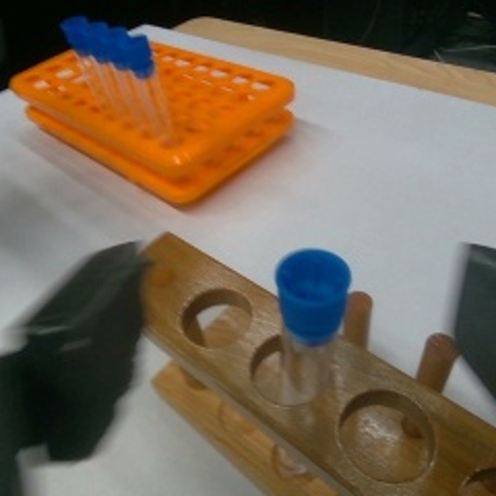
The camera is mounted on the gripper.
Q1. How much is the width of the blue cap seen at (313, 273) in cm?
A1. Approximately 1.4 centimetres

Q2. Give the true size of the blue cap seen at (313, 273) along its longest axis. Measure in cm.
A2. Approximately 2.2 centimetres

